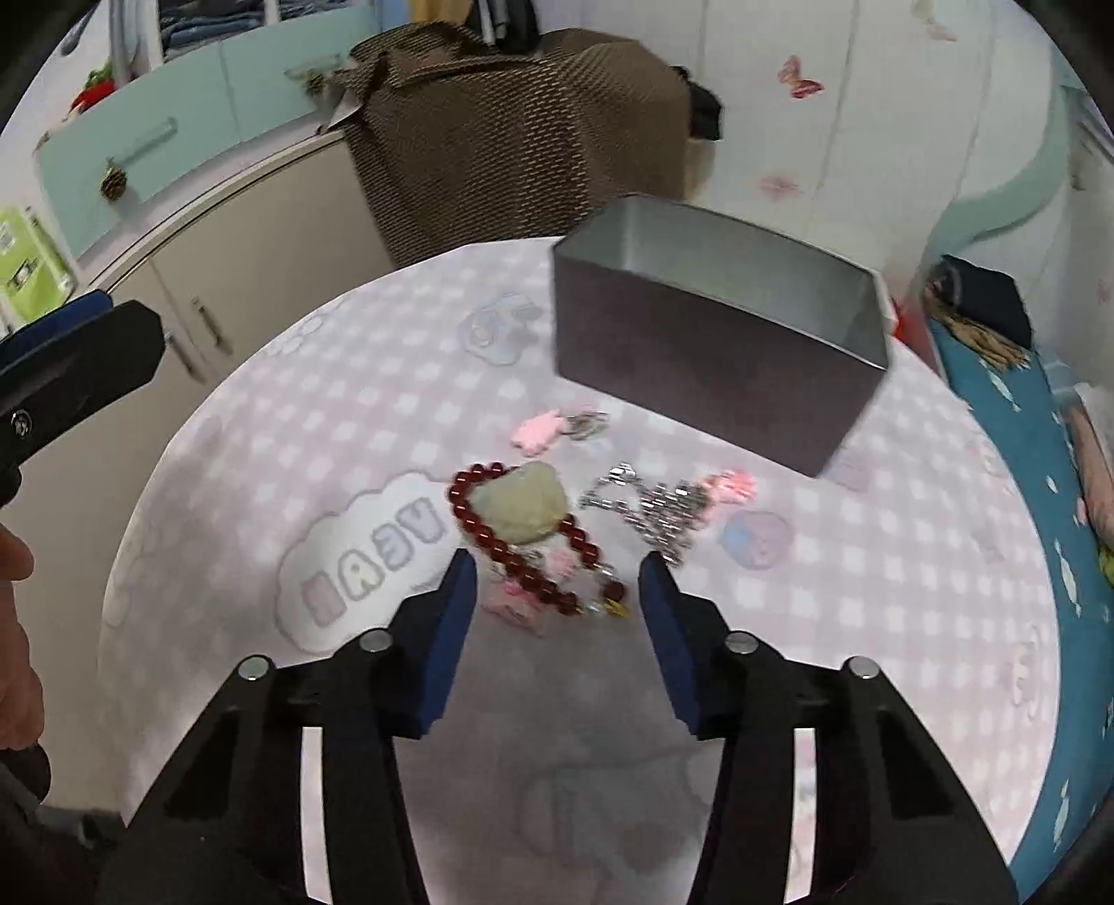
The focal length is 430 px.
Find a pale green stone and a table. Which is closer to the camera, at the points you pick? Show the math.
Pale green stone: at (523, 505), depth ≈ 15.6 cm
Table: at (279, 432), depth ≈ 19.9 cm
Comparison: 15.6 < 19.9
Closer to the camera: pale green stone
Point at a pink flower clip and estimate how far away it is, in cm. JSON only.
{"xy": [537, 429], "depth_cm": 18.6}
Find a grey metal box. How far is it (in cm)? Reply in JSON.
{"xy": [718, 363], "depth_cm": 15.9}
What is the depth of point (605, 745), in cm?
11.6
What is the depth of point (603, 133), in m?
0.513
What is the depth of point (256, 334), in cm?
61.8
